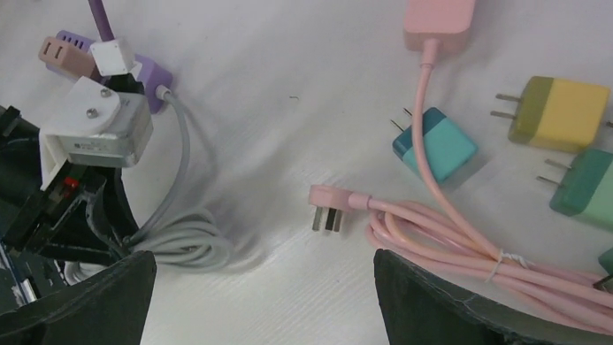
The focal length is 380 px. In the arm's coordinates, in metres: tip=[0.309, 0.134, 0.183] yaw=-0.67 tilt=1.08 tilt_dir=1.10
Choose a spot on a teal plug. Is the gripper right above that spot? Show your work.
Teal plug: at (597, 196)
Spot straight below the gripper: (340, 265)
Gap right in the image ≈ 0.163 m
Gap up in the image ≈ 0.039 m
Image right, in the arm's axes = (cos(yaw), sin(yaw)) = (cos(-0.67), sin(-0.67)) = (0.784, -0.621)
Image up, in the arm's axes = (-sin(yaw), cos(yaw)) = (0.621, 0.784)
Move = gap right × image right + gap up × image up = 0.163 × (0.784, -0.621) + 0.039 × (0.621, 0.784) = (0.152, -0.071) m
New position = tip + move = (0.309, 0.134) + (0.152, -0.071) = (0.461, 0.063) m
Length of the move = √(0.152² + (-0.071)²) = 0.168 m
Lined up (within 0.02 m)? 0.168 ≥ 0.02, so no
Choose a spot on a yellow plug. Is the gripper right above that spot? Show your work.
Yellow plug: at (561, 110)
Spot straight below the gripper: (340, 265)
Gap right in the image ≈ 0.151 m
Gap up in the image ≈ 0.096 m
Image right, in the arm's axes = (cos(yaw), sin(yaw)) = (cos(-0.67), sin(-0.67)) = (0.784, -0.621)
Image up, in the arm's axes = (-sin(yaw), cos(yaw)) = (0.621, 0.784)
Move = gap right × image right + gap up × image up = 0.151 × (0.784, -0.621) + 0.096 × (0.621, 0.784) = (0.178, -0.019) m
New position = tip + move = (0.309, 0.134) + (0.178, -0.019) = (0.487, 0.115) m
Length of the move = √(0.178² + (-0.019)²) = 0.179 m
Lined up (within 0.02 m)? 0.179 ≥ 0.02, so no
